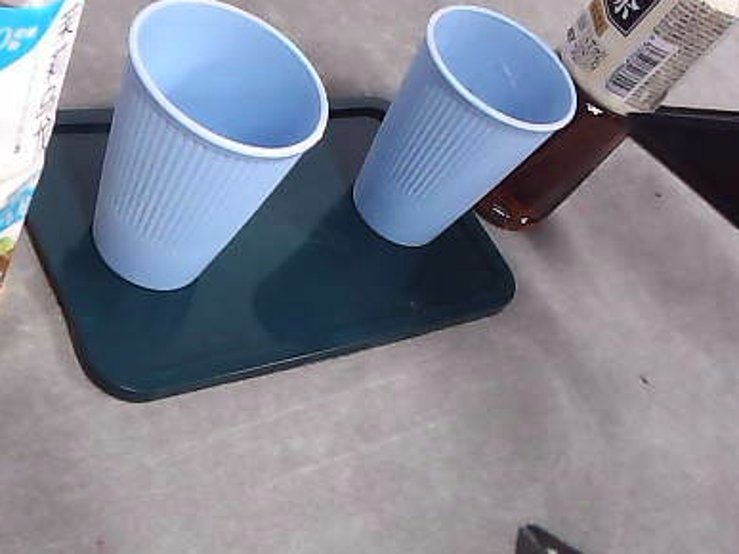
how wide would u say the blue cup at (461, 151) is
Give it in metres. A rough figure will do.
0.07 metres
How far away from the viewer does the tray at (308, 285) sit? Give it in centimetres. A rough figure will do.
44 centimetres
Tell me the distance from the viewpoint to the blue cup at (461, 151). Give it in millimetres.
420 millimetres
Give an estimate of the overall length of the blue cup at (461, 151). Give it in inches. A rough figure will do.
5 inches
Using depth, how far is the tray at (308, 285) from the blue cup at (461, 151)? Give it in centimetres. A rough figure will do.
10 centimetres
